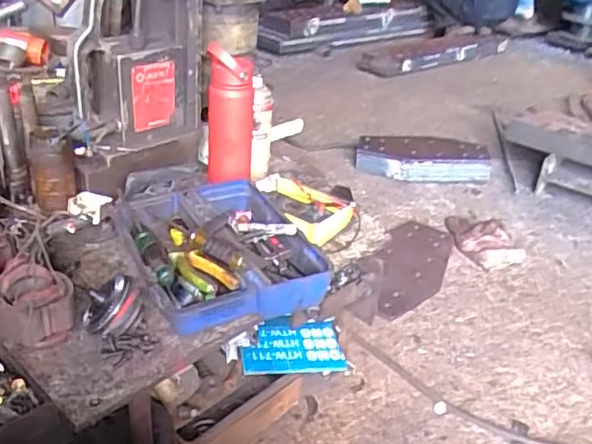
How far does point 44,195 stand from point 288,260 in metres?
0.412

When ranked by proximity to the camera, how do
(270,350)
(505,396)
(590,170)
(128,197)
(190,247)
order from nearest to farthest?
(190,247)
(128,197)
(270,350)
(505,396)
(590,170)

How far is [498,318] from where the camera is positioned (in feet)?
4.480

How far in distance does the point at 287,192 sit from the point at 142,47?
0.347 metres

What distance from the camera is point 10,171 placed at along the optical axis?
99.9 cm

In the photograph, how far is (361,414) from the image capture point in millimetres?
1089

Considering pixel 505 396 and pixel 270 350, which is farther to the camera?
pixel 505 396

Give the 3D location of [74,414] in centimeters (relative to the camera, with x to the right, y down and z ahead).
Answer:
(-24.8, 21.5, 66.3)

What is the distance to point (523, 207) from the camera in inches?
73.49

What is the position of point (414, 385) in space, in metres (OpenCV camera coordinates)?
(0.223, 0.311, 1.154)

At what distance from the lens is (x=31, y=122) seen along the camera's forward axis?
98.5cm

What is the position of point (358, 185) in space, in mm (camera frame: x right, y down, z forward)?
(197, -116, 1906)

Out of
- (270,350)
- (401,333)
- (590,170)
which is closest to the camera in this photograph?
(270,350)

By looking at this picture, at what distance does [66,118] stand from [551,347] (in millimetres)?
1082

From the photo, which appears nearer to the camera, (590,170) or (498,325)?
(498,325)

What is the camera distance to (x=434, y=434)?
106.3cm

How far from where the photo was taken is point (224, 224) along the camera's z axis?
88.6 cm

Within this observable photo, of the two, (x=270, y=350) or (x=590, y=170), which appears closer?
(x=270, y=350)

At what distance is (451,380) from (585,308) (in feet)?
1.504

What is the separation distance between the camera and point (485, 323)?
1.347 m

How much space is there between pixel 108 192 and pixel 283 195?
300 mm

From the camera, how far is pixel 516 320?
1.371 m

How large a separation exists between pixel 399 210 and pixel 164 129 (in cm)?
84.9
